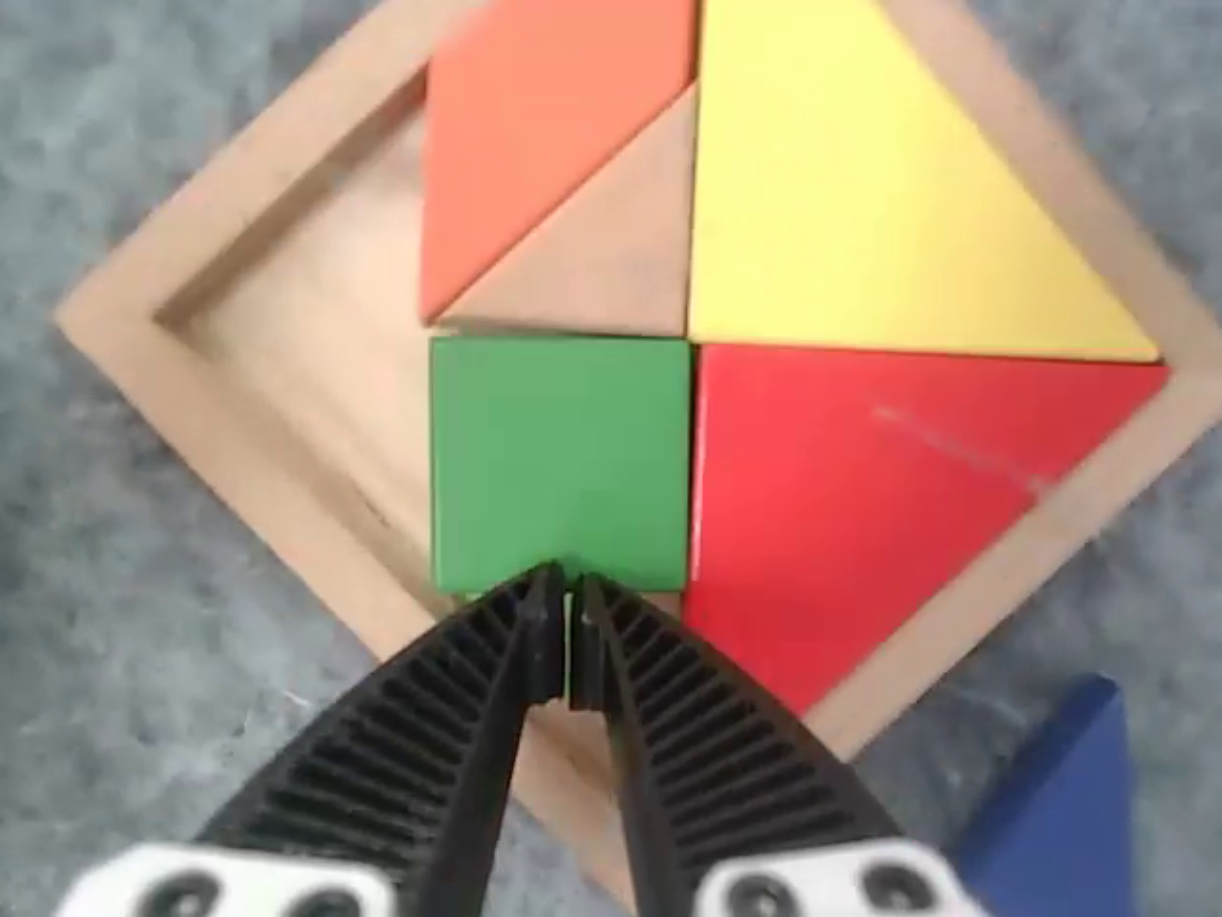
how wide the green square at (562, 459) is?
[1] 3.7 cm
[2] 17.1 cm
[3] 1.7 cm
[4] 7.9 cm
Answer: 1
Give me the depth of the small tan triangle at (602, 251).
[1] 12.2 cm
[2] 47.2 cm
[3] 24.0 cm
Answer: 1
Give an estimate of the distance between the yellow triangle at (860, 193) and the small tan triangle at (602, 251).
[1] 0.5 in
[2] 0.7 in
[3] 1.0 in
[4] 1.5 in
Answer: 4
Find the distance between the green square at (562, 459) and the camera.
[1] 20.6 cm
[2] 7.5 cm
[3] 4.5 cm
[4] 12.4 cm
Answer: 4
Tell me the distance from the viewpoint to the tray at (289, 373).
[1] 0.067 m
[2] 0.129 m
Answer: 2
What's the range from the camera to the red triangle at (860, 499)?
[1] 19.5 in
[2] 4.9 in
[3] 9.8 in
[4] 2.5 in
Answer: 2
